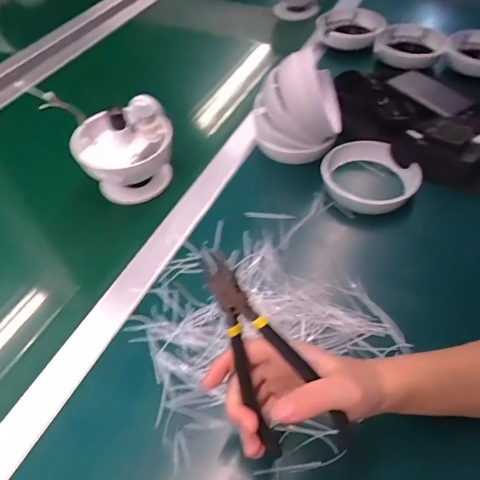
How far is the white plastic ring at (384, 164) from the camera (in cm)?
54.2
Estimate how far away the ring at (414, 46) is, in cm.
73.5
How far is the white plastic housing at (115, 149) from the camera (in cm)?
53.6
